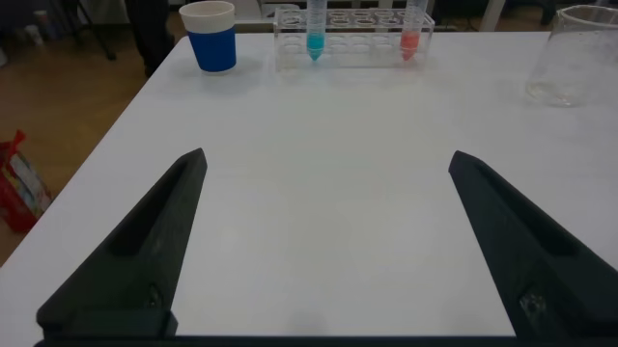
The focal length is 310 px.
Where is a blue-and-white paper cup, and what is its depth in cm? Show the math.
Location: (207, 29)
Edges: (189, 37), (234, 35)
Size in pixels = sqrt((234 - 189)^2 + (37 - 35)^2) = 45 px
Real size ≈ 6.2 cm
Depth = focal length * real size / size in pixels = 310 * 6.2 / 45 = 42.7 cm
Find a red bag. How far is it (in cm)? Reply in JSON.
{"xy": [24, 192], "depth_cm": 105.1}
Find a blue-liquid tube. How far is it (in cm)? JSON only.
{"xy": [314, 37], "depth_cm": 47.2}
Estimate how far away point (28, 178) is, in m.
1.09
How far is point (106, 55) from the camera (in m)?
2.27
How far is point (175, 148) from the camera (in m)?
0.35
